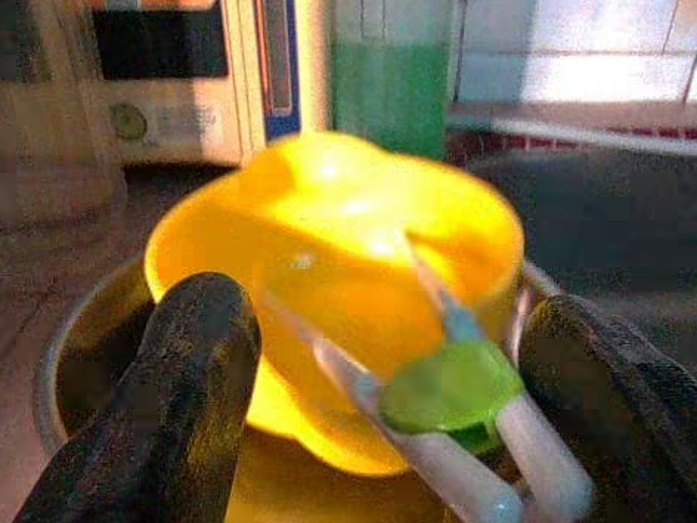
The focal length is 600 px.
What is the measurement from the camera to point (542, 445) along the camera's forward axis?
0.08 metres

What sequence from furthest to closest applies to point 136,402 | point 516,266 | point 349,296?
1. point 349,296
2. point 516,266
3. point 136,402

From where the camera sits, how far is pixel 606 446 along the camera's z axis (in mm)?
74

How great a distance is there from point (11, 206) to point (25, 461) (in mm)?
137

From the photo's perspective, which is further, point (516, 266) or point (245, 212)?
point (245, 212)

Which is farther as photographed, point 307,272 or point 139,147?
point 139,147

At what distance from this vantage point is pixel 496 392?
9.1cm

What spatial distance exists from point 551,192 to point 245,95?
0.799 feet

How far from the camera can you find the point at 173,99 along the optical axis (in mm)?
302

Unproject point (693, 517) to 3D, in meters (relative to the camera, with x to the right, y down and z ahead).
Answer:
(0.035, 0.026, 0.059)

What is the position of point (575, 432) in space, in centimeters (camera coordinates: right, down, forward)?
(3.2, 2.4, 8.2)

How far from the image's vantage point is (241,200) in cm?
22.1

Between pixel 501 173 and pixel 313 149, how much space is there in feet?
0.74

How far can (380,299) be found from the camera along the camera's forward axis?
214 mm

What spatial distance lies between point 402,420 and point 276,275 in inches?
5.14

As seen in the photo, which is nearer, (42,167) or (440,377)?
(440,377)

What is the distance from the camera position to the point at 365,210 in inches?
9.20

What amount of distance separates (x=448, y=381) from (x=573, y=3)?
0.45 m

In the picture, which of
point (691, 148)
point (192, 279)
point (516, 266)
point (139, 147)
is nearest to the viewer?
point (192, 279)

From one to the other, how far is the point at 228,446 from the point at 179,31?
253 millimetres

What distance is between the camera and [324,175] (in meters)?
0.24

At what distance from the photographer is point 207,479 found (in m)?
0.07

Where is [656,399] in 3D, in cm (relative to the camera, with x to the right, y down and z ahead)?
(3.6, 1.6, 6.9)
